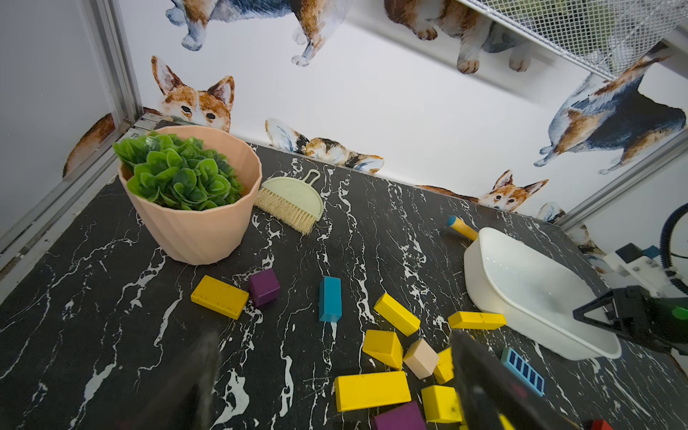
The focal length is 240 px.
Q: distance between the point at column 314, row 135 and the point at column 260, row 235, in cm? Leave out the unit.

27.2

Which one is more distant from the lens: the point at column 314, row 135 or the point at column 260, row 235?

point at column 314, row 135

Could you estimate how far the point at column 270, row 236 is from the camera, in cm? Leave out the unit.

38.3

